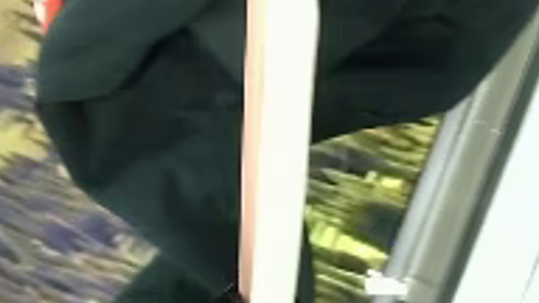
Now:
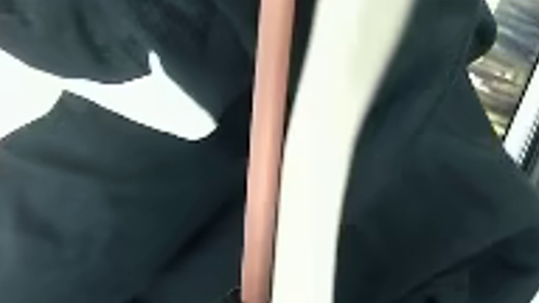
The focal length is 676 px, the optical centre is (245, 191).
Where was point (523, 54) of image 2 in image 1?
out of view
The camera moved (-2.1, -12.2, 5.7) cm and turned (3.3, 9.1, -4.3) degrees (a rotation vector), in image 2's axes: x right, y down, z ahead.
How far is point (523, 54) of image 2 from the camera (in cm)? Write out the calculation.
Same point in image 1: out of view, so can't triangulate
Depth by eye: about 35.4 cm
